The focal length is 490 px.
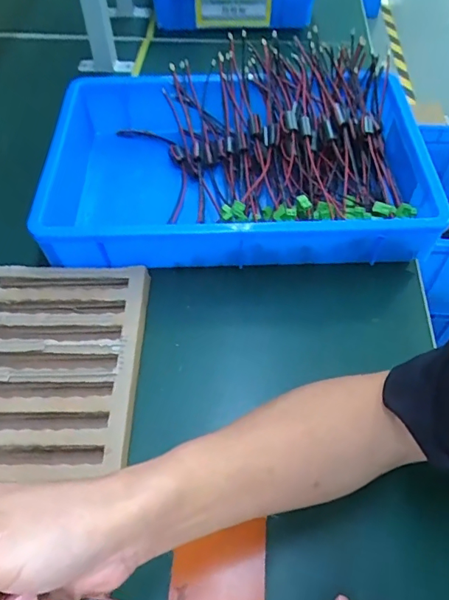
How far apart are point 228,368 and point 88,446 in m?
0.159

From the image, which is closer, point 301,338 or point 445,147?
point 301,338

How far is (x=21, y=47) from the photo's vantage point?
0.786 meters

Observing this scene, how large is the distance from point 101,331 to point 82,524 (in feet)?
0.871

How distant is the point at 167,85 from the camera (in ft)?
2.054

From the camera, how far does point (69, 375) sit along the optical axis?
46.0 centimetres

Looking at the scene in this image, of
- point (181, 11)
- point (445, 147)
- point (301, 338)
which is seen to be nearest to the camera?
point (301, 338)

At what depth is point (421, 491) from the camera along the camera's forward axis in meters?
0.393

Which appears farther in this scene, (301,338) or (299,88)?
(299,88)

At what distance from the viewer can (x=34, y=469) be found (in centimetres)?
40.8

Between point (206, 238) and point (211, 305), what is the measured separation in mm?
77

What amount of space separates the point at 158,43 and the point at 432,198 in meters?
0.506

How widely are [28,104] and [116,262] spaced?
39.9 centimetres

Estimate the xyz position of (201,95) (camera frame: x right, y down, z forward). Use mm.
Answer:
(-29, -256, 628)

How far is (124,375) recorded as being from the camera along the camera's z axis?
458 mm

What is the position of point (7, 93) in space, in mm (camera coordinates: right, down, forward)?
(-336, -318, 777)

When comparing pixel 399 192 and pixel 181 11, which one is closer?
pixel 399 192

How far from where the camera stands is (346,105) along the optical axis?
600 millimetres

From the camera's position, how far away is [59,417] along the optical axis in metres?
0.440

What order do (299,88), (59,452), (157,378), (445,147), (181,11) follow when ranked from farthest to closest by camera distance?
(445,147), (181,11), (299,88), (157,378), (59,452)

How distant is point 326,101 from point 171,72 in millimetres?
194

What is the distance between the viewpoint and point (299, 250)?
53.2 centimetres

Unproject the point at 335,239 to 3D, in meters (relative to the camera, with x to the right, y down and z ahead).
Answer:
(0.115, -0.062, 0.509)
